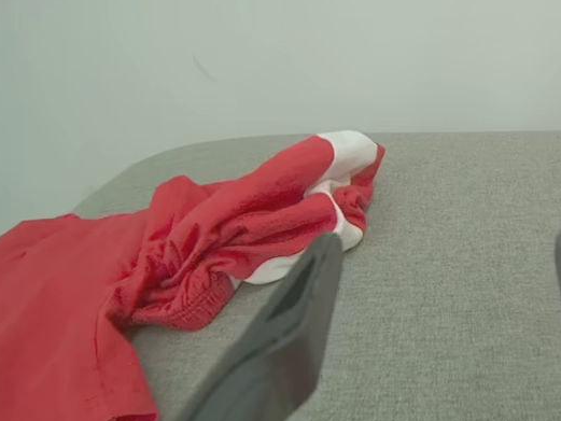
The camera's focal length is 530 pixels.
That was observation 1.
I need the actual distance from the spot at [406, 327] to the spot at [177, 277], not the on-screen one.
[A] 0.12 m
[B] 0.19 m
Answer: A
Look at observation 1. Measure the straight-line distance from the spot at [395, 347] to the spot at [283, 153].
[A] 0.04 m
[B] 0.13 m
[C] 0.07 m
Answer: B
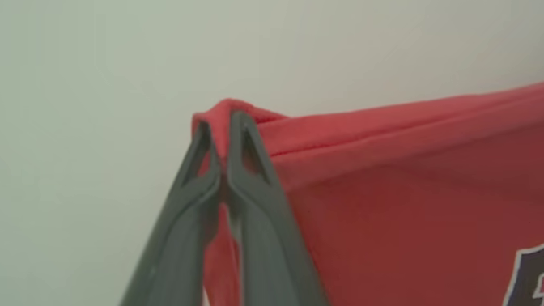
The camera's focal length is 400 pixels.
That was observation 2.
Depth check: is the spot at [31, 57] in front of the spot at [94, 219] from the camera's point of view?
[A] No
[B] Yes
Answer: B
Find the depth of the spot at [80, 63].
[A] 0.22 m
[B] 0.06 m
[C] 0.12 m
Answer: A
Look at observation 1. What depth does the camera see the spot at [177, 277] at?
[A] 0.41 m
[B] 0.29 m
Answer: B
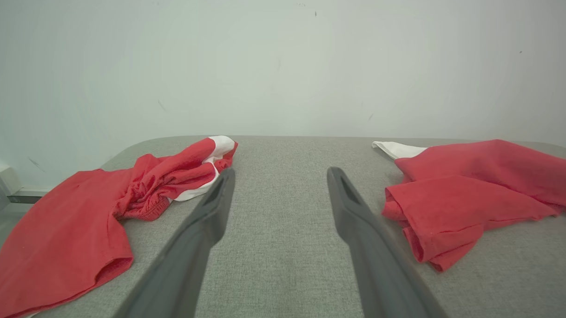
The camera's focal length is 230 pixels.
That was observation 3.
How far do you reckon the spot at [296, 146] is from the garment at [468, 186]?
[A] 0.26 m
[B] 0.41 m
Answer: A
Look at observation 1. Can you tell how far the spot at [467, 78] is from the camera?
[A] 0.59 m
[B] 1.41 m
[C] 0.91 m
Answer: A
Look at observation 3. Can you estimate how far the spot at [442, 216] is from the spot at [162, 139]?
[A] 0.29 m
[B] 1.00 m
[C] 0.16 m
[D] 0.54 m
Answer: D
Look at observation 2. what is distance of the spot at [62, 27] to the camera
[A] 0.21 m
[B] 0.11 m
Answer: A
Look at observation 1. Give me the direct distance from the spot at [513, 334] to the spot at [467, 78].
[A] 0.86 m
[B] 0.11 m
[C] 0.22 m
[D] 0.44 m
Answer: D
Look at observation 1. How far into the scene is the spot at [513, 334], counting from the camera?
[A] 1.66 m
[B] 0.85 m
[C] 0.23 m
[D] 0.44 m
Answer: C
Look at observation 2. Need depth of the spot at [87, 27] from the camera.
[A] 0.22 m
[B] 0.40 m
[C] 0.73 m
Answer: A
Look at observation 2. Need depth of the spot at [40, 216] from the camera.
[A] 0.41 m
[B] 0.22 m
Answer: B
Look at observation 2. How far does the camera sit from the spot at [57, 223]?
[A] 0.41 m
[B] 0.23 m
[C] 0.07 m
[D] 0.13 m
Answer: B
